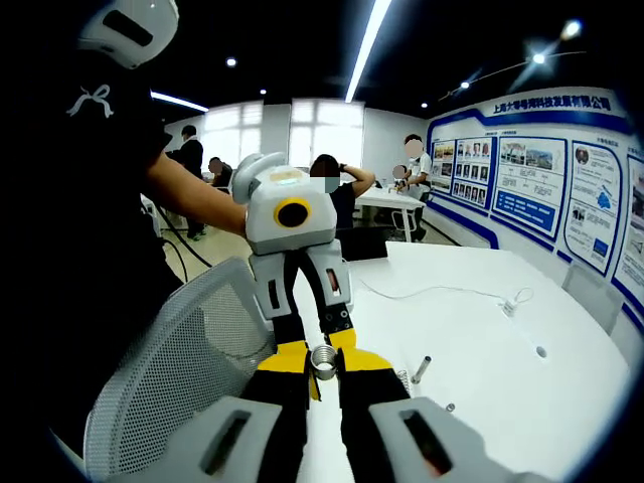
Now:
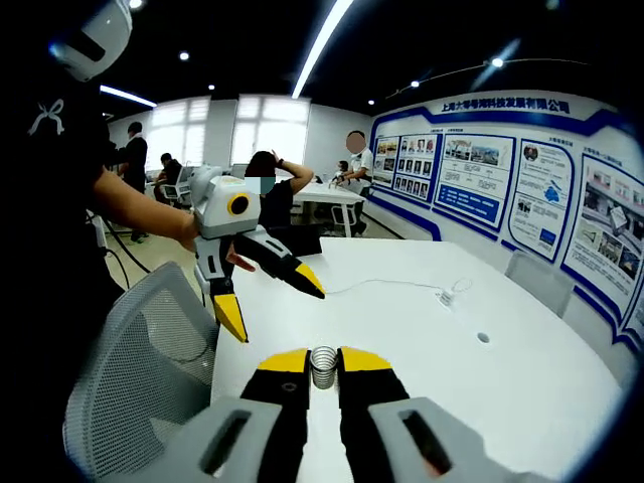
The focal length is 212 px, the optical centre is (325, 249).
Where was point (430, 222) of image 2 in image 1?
[488, 230]
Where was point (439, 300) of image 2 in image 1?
[501, 310]
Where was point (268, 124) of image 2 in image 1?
[323, 128]
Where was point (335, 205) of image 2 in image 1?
[395, 210]
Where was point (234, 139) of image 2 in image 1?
[291, 143]
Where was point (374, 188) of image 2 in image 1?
[433, 194]
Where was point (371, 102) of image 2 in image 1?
[424, 104]
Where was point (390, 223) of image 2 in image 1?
[448, 230]
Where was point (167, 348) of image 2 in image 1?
[223, 344]
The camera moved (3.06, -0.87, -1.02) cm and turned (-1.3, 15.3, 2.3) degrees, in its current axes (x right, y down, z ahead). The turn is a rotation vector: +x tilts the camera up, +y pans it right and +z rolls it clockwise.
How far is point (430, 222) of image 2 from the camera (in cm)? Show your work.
Same point in image 1: (488, 230)
Lens distortion: too large to triangulate
Estimated depth ≈ 284.1 cm
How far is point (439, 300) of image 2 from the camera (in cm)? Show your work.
Same point in image 1: (501, 310)
Lens distortion: too large to triangulate
Estimated depth ≈ 55.2 cm
